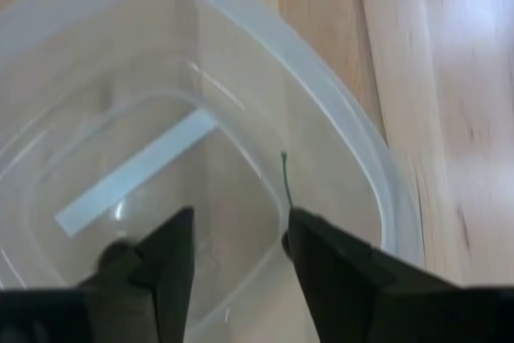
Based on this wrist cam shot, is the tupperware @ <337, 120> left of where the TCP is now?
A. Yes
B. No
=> B. No
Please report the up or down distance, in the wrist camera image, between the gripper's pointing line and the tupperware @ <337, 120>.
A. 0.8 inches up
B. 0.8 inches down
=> A. 0.8 inches up
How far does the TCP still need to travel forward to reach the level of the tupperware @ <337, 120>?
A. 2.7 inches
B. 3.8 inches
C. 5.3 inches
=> A. 2.7 inches
